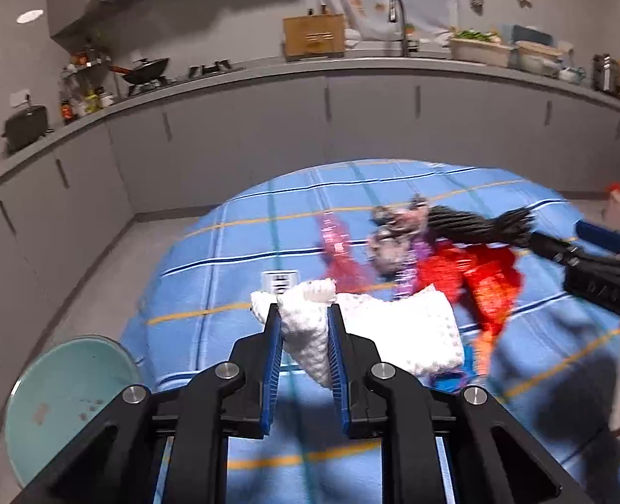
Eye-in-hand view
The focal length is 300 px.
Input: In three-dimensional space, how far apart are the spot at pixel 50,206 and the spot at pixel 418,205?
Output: Approximately 146.4 centimetres
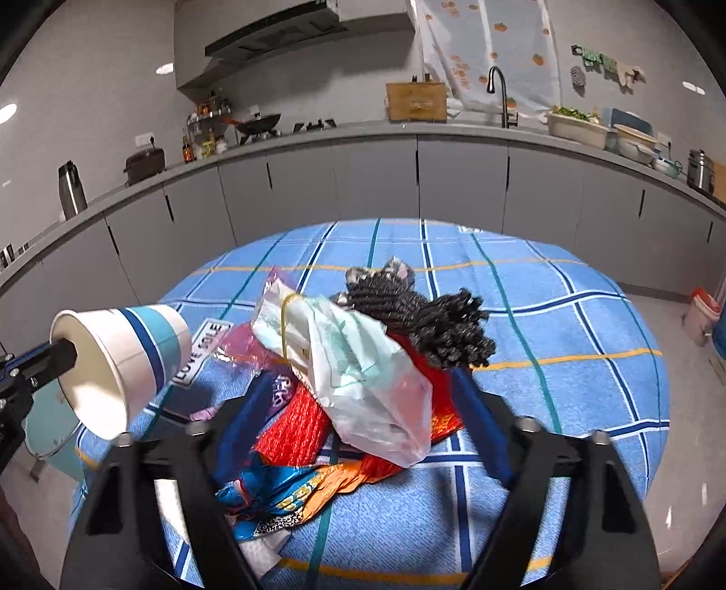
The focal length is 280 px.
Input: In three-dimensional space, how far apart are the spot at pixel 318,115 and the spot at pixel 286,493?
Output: Approximately 209.4 centimetres
